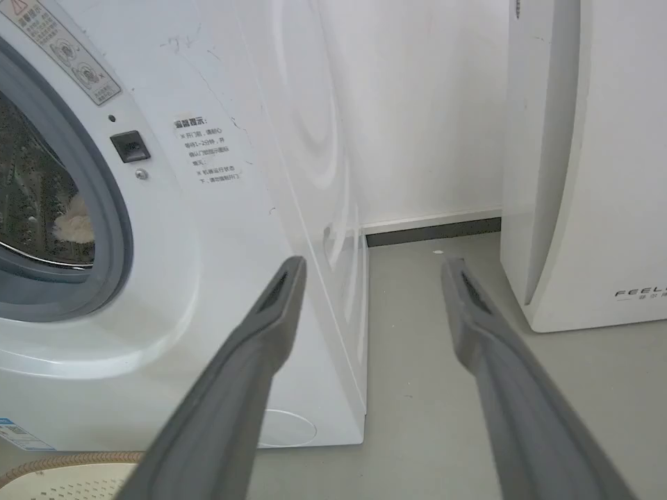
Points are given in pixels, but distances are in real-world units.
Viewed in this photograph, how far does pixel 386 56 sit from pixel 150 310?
1.952 ft

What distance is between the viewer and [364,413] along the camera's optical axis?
50.2 cm

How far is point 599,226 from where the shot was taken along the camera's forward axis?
0.41 metres

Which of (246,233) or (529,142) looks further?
(529,142)

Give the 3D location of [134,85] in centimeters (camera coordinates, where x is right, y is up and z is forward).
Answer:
(-12.5, 10.4, 22.3)

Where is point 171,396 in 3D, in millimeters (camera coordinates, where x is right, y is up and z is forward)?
(-201, -182, 444)

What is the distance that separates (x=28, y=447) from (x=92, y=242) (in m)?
0.40

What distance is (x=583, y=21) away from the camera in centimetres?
29.9

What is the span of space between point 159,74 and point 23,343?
42.6cm

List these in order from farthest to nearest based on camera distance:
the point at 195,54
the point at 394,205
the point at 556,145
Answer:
the point at 394,205 > the point at 556,145 > the point at 195,54

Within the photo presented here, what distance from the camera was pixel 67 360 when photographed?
0.45m

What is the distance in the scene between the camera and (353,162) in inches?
30.79

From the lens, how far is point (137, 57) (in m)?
0.21

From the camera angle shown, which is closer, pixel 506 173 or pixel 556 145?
pixel 556 145

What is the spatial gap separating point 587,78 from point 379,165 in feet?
1.60

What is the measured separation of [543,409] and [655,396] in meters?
0.61

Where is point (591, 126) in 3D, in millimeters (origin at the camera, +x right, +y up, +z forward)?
(279, 135, 339)

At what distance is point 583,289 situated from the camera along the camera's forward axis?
485mm

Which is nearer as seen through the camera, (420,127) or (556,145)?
(556,145)

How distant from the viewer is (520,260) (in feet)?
1.84

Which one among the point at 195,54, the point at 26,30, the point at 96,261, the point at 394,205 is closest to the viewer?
the point at 195,54

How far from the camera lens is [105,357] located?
0.44 m

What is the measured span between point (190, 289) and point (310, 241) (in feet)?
0.41
